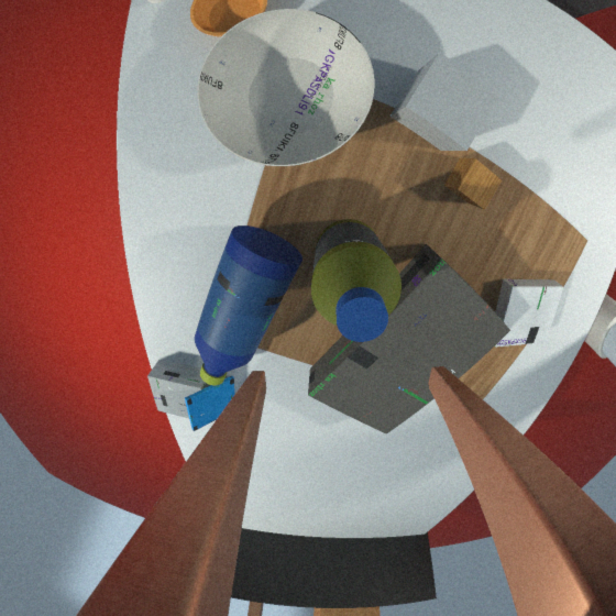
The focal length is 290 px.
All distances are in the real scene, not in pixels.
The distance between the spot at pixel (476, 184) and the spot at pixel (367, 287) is 146 mm.
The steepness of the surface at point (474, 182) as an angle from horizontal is 0°.
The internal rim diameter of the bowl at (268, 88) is 128 mm.
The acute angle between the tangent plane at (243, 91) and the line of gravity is 53°.
